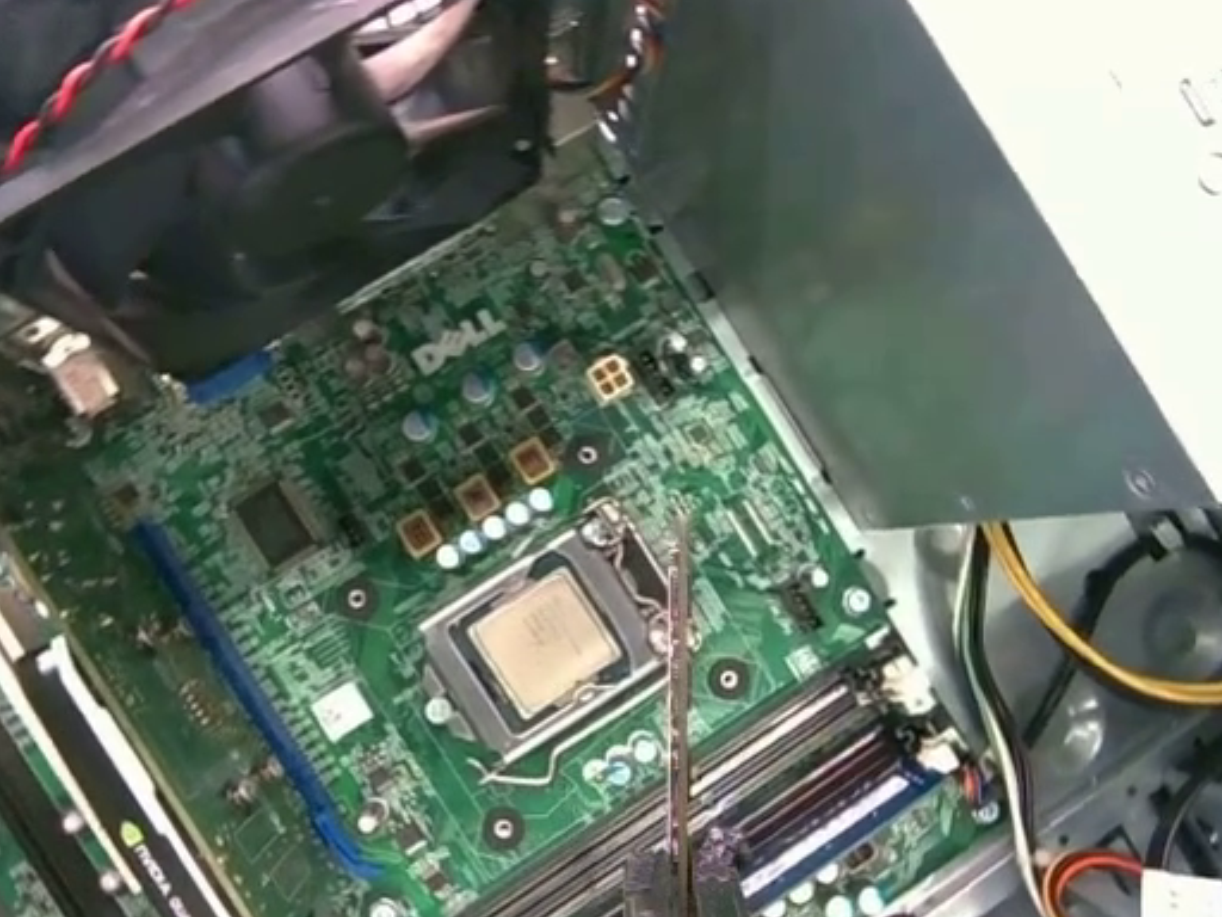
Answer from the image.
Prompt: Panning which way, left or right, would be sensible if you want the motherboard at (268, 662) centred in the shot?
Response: left

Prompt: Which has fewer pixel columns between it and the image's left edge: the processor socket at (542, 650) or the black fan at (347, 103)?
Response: the black fan

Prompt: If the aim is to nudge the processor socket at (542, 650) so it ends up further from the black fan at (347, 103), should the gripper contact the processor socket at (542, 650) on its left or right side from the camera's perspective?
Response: left

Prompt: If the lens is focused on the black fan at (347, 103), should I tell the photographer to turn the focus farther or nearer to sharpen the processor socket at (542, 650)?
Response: farther

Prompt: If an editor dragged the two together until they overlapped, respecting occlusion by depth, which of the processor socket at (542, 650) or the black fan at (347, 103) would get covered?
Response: the processor socket

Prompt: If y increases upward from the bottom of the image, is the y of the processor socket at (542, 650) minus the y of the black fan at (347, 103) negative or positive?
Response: negative

